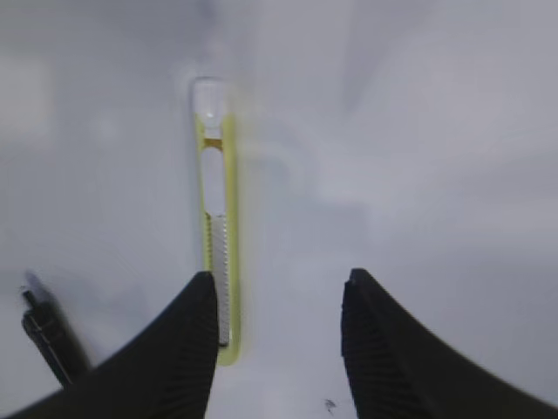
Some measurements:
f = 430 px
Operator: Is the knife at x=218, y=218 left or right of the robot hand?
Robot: left
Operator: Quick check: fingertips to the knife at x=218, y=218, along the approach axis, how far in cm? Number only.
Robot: 5.6
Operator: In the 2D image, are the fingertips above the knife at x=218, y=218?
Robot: no
